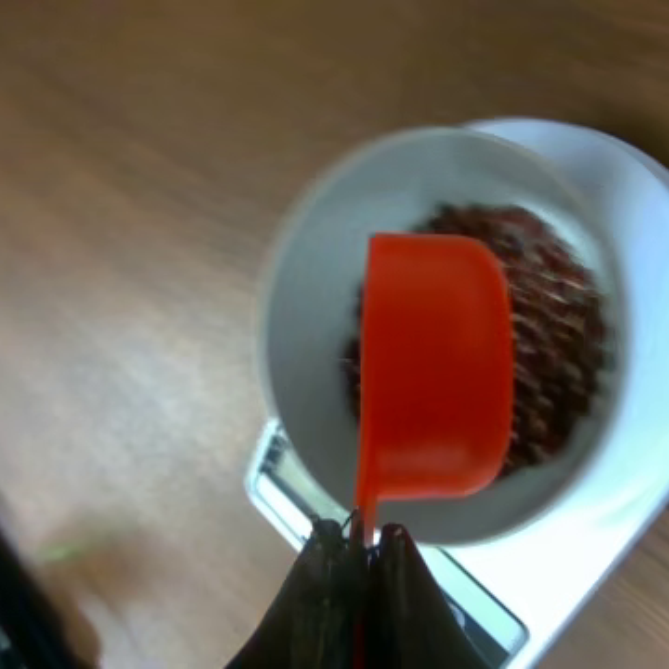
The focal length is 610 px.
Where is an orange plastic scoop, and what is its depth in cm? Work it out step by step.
Pixel: (435, 342)
Edge pixels: (433, 496), (440, 236)
Apparent span = √((440 − 433)² + (496 − 236)²) = 260 px
Real span ≈ 5.9 cm
Distance from the camera = focal length × real span ÷ apparent span = 610 × 5.9 ÷ 260 = 13.8 cm
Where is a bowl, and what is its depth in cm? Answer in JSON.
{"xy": [426, 168], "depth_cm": 19.0}
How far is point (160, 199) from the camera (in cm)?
37.0
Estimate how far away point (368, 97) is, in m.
0.286
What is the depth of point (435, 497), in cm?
13.6
